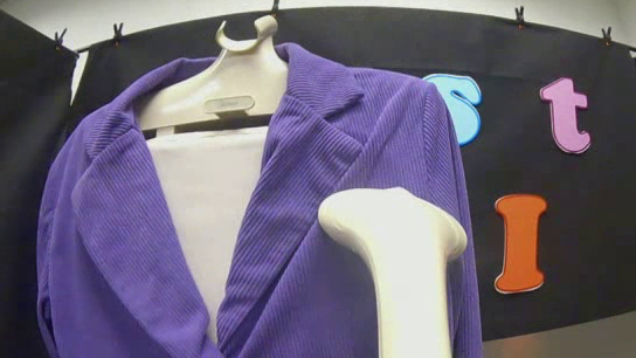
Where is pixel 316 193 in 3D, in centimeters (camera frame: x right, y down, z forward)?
(-0.2, 1.4, 32.0)

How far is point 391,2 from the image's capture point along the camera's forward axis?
5.298ft

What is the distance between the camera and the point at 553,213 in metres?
0.979

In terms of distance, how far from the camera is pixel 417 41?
1.129 metres

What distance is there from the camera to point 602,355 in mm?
419

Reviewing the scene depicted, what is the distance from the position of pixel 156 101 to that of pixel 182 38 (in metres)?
0.966

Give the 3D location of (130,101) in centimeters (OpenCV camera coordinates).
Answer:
(-19.7, -9.9, 35.5)

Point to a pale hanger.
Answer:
[221, 90]

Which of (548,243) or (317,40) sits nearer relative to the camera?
(548,243)

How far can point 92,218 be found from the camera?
1.013 feet

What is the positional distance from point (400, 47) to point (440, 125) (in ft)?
2.876

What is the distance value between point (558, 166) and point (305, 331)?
1.054 meters

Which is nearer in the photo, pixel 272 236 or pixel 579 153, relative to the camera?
pixel 272 236

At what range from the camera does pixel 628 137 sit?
1.027 meters

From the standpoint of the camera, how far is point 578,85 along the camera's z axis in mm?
1076

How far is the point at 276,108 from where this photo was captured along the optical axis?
35.2 centimetres

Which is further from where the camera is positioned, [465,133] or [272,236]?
[465,133]

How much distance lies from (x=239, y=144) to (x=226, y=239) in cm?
9.7
